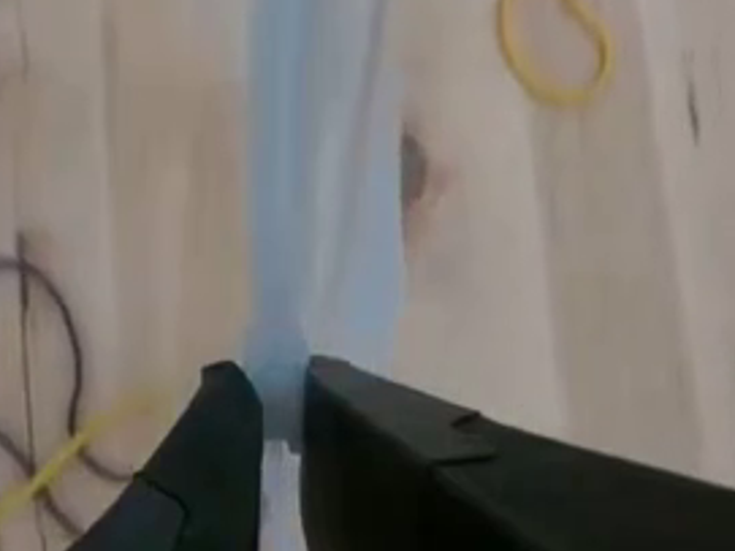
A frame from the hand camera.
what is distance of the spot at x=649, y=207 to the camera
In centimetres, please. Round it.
30 centimetres
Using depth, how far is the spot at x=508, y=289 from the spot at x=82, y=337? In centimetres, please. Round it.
13 centimetres
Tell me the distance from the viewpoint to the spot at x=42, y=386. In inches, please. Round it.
9 inches
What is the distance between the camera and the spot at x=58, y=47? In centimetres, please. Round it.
25 centimetres
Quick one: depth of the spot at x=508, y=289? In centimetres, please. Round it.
28 centimetres
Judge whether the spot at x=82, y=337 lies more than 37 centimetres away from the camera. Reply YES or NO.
NO
